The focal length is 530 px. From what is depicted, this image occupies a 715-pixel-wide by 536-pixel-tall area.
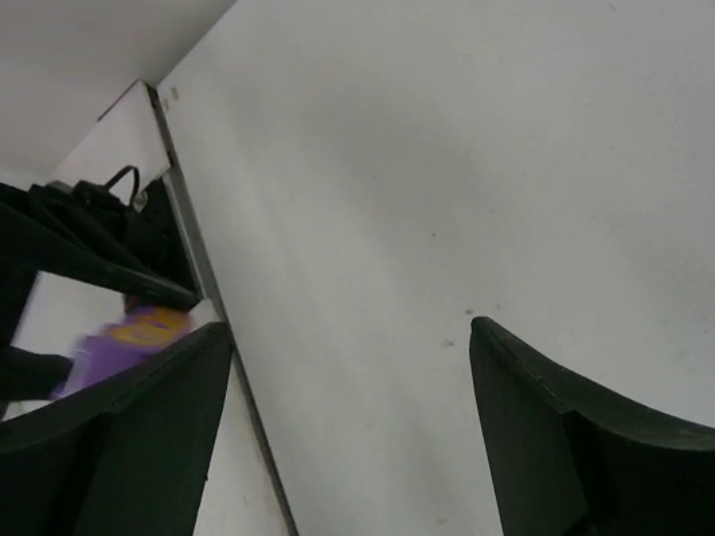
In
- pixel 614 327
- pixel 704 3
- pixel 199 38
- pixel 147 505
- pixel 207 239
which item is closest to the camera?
pixel 147 505

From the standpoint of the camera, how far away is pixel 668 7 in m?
0.364

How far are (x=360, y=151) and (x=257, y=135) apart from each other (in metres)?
0.148

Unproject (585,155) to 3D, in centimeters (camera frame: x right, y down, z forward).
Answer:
(16.1, -8.0, 36.9)

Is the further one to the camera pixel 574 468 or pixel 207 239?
pixel 207 239

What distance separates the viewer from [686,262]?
12.43 inches

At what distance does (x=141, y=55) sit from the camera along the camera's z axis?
28.49 inches

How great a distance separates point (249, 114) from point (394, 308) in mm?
305

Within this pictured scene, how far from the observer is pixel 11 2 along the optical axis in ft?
2.026

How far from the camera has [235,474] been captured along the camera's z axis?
0.460m

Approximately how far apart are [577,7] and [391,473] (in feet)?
1.250

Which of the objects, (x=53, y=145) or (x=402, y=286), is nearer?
(x=402, y=286)

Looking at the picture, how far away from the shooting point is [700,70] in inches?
13.40

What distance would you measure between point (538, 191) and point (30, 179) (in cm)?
76.0

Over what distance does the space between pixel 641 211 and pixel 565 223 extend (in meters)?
0.048

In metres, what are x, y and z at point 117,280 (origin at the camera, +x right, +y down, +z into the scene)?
(-0.090, 0.004, 0.201)

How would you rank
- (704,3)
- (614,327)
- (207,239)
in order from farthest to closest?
1. (207,239)
2. (704,3)
3. (614,327)

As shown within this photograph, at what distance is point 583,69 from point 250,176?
0.335 meters

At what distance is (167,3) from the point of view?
68.3cm

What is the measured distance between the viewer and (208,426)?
130 millimetres

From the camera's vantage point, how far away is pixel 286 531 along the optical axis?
0.419 meters

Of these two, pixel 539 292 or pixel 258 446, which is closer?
pixel 539 292

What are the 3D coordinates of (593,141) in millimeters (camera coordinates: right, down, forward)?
(166, -89, 368)
